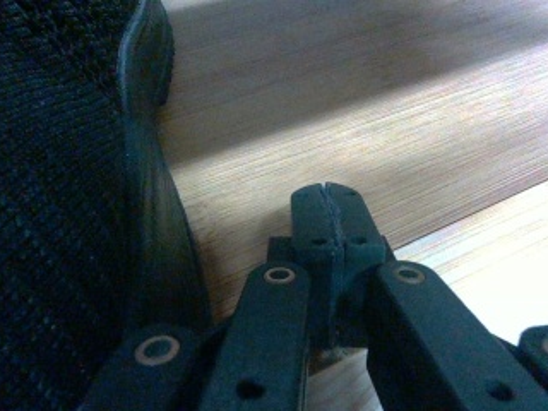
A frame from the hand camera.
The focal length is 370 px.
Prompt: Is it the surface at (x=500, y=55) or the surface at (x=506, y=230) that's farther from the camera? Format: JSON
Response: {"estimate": "surface at (x=500, y=55)"}

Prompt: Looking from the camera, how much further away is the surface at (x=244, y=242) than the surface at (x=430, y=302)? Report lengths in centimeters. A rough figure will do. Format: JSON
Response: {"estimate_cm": 5}

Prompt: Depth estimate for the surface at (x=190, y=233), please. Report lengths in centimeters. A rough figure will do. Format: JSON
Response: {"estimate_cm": 12}

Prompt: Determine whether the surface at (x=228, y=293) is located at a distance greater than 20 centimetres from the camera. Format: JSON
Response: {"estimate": false}

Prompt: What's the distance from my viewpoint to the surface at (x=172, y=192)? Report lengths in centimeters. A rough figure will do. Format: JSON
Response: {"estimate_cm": 12}

